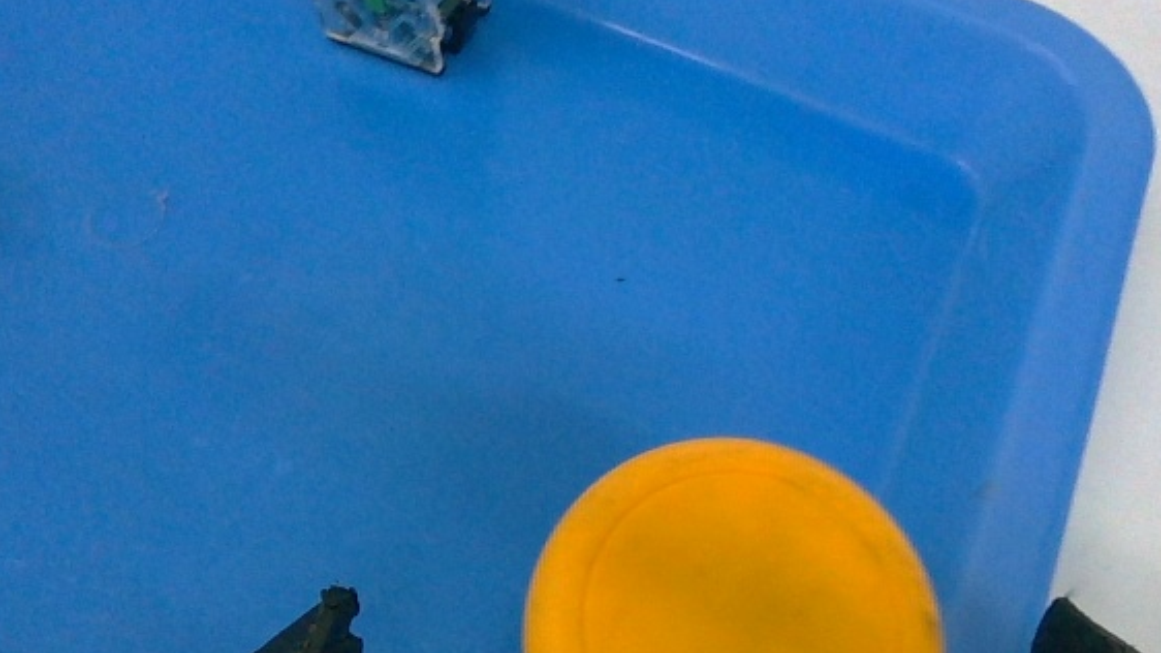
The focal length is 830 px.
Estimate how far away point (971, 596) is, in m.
0.126
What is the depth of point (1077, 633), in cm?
9.3
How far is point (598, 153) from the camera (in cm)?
19.5
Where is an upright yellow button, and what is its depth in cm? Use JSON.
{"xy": [734, 645], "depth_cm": 7.3}
